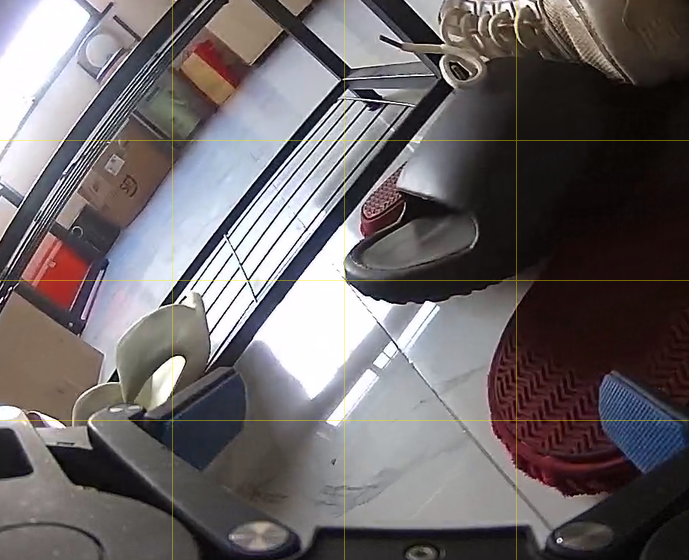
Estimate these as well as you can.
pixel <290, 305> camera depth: 53.0 centimeters
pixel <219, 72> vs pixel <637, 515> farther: pixel <219, 72>
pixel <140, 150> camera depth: 261.3 centimeters
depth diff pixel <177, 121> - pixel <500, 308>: 245.4 centimeters
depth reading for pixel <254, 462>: 41.9 centimeters
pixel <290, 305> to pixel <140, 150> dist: 239.6 centimeters
